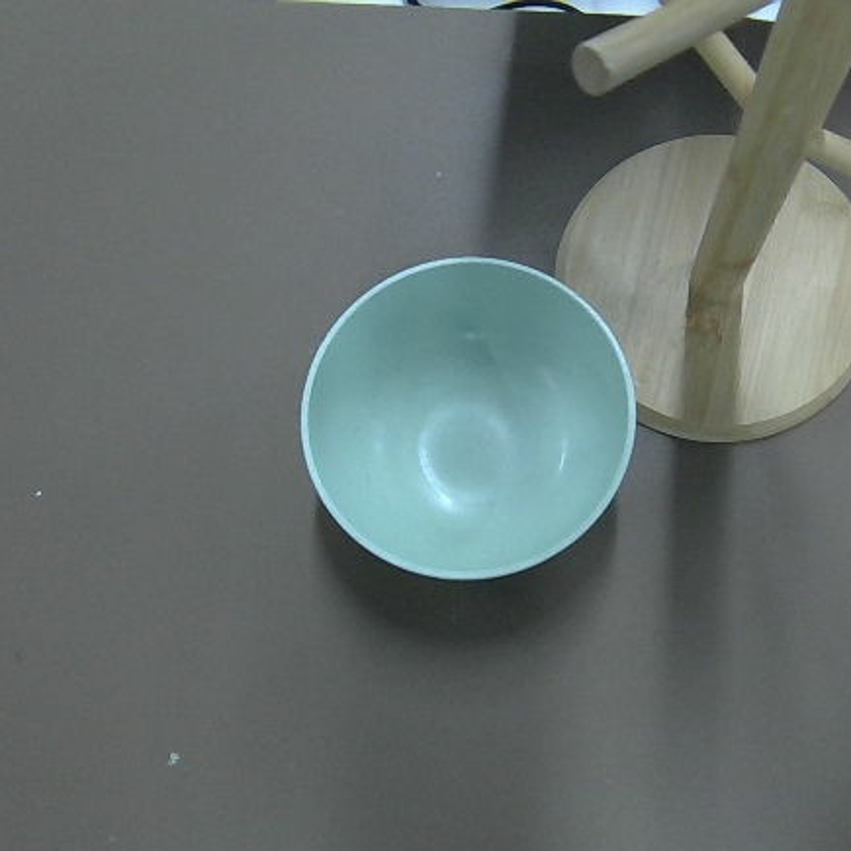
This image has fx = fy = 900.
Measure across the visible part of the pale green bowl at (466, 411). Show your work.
Actual size: about 13.4 cm
Edges: (302, 418), (634, 418)
Size in the image = 634 - 302 = 332 px
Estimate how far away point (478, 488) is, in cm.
40.6
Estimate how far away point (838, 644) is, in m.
0.393
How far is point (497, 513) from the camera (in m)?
0.400
